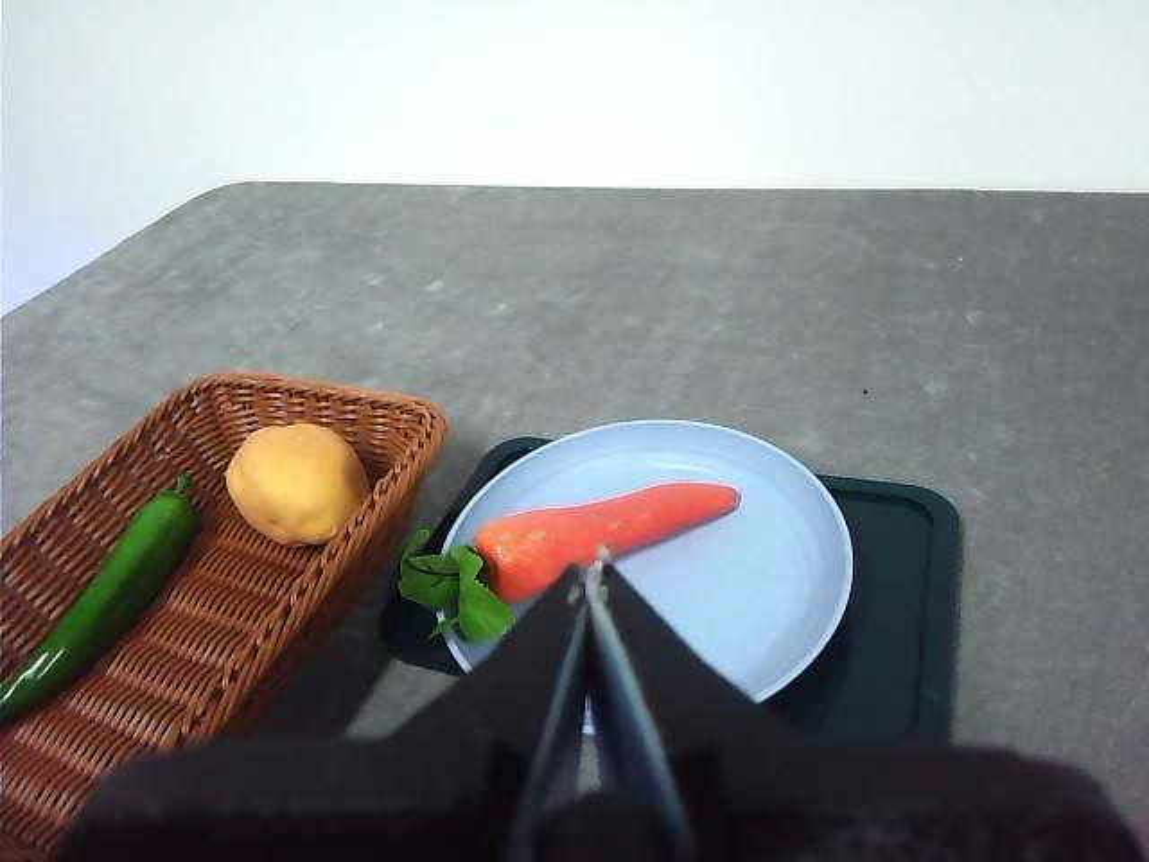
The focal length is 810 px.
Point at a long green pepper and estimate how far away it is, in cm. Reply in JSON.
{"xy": [106, 598], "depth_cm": 41.4}
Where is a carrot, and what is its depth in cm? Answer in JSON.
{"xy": [602, 528], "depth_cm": 40.0}
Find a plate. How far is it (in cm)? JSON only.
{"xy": [754, 582], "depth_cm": 39.4}
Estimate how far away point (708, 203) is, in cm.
74.2
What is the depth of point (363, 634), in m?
0.416
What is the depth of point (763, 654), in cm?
36.1
